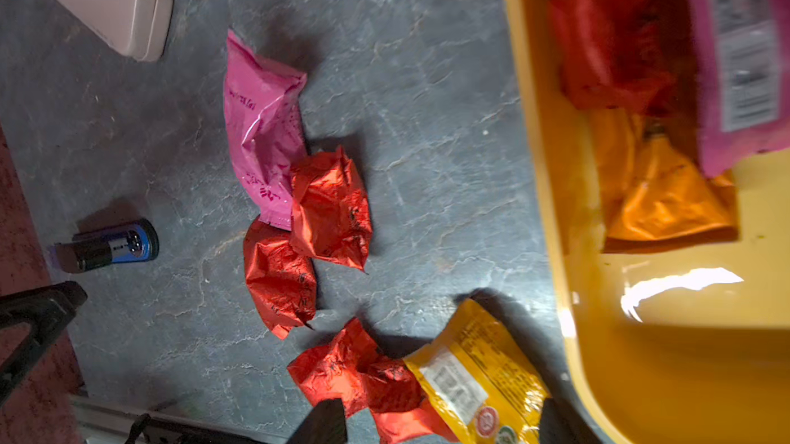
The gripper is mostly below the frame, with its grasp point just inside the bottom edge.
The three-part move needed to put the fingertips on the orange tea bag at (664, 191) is 9.6 cm right, 2.2 cm up and 8.6 cm forward.
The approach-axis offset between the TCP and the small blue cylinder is 24.9 cm.
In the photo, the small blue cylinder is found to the left of the gripper.
